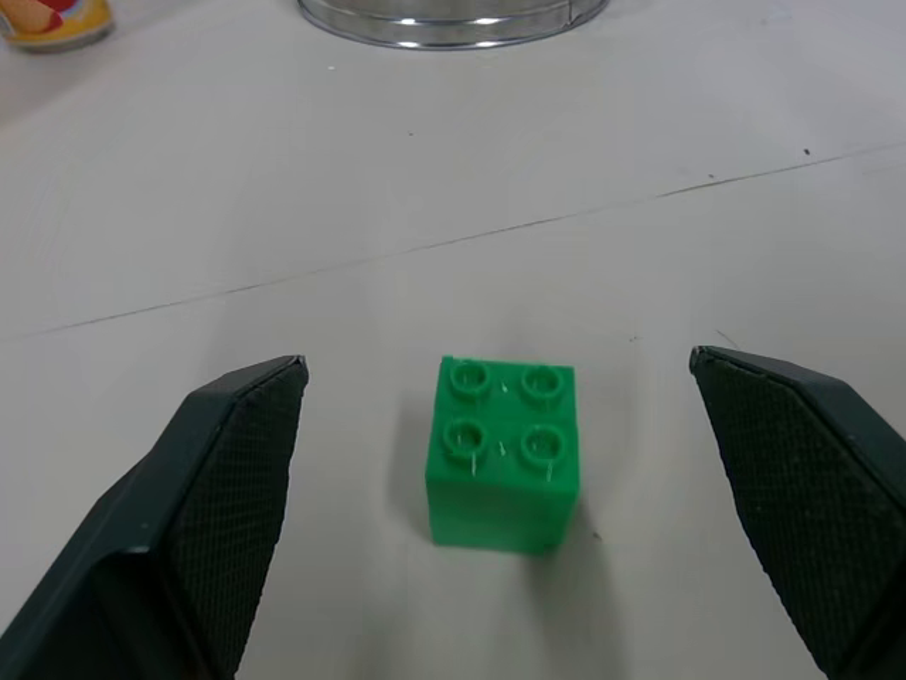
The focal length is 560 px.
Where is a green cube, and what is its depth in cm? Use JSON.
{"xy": [504, 451], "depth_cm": 12.2}
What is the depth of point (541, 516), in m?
0.13
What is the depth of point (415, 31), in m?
0.35
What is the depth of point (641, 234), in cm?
23.0
